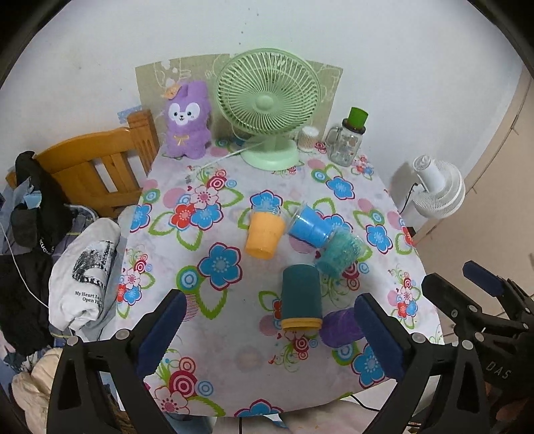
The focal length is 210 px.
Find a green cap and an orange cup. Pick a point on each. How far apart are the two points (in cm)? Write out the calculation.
Green cap: at (356, 119), depth ~ 46.6 cm
Orange cup: at (267, 226), depth ~ 36.5 cm
Gap across the image ~ 38.9 cm
Depth gap = 46.6 - 36.5 = 10.1 cm
Total distance = sqrt(gap across the image**2 + depth gap**2) = sqrt(38.9**2 + 10.1**2) = 40.2 cm
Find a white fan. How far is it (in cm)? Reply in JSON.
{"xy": [442, 196], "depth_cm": 61.3}
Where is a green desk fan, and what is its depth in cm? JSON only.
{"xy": [267, 89], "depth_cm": 31.3}
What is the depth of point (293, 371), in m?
0.286
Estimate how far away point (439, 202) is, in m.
0.621
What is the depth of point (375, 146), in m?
0.698
